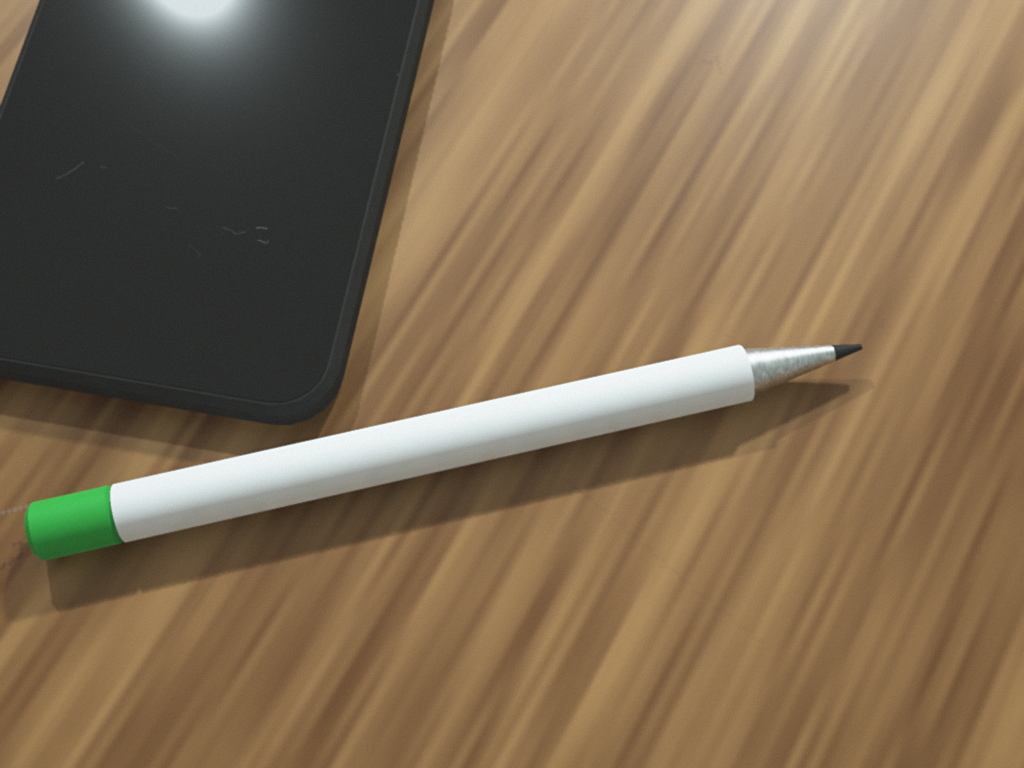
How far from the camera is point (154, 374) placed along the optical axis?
0.221m

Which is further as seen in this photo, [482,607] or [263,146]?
[263,146]

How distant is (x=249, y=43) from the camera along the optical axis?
245 millimetres

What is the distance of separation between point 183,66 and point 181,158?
2.0 centimetres

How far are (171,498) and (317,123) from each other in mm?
76

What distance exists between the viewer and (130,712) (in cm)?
20.9

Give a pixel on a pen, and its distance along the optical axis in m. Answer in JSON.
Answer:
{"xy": [413, 447], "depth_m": 0.215}

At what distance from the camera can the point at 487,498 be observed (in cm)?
22.2

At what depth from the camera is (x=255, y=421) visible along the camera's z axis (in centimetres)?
22.5

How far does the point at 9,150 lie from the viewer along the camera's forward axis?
0.237 meters

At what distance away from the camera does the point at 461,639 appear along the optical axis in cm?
21.3

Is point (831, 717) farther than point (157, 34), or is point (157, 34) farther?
point (157, 34)

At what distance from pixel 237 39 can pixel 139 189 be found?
1.44 inches

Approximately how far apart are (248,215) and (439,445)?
0.057 meters

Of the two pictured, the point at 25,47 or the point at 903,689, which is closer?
the point at 903,689

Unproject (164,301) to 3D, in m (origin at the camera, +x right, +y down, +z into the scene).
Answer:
(-0.062, -0.015, 0.226)

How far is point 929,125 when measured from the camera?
0.248 m

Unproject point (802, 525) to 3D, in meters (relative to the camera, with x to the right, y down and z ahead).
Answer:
(0.050, 0.025, 0.220)
